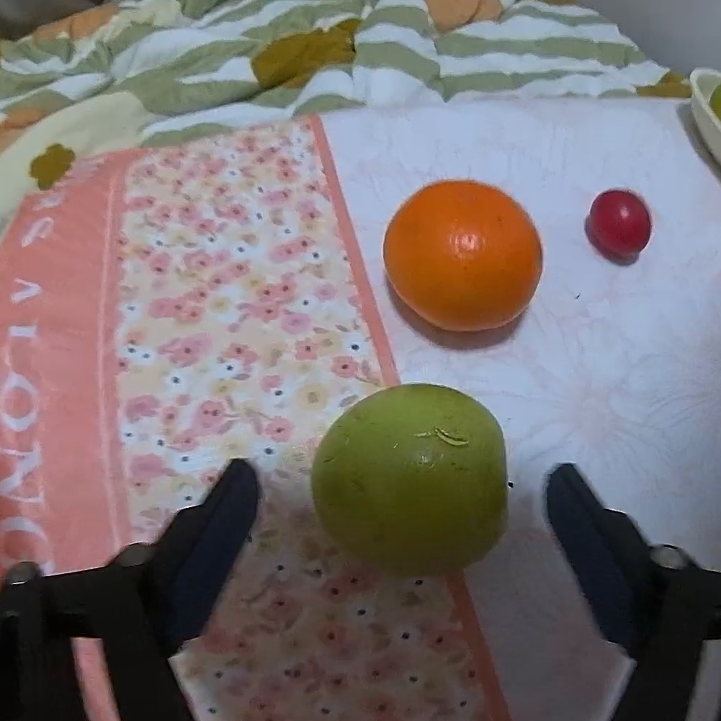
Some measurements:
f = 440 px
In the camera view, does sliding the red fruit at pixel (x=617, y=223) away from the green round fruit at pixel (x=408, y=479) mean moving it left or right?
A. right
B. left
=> A
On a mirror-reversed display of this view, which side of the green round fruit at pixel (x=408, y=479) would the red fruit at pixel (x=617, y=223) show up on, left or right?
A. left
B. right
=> A
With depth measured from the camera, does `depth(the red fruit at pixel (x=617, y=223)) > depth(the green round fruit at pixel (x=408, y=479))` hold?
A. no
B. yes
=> B
